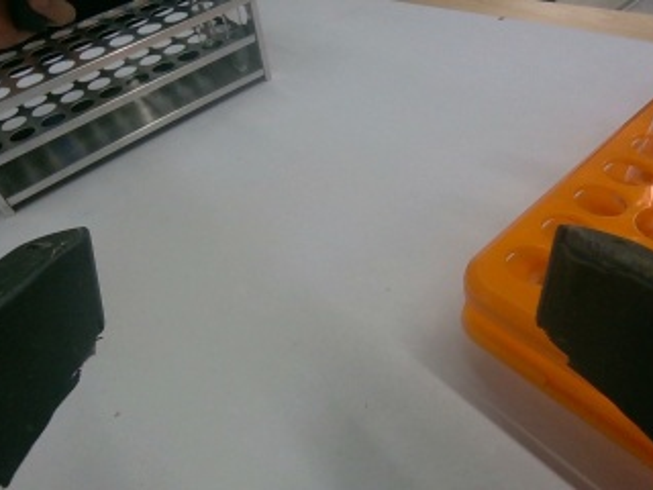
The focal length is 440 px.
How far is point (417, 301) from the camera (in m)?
0.209
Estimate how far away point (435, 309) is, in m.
0.205
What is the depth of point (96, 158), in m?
0.339
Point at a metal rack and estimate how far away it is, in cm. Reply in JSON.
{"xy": [39, 109], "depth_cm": 32.9}
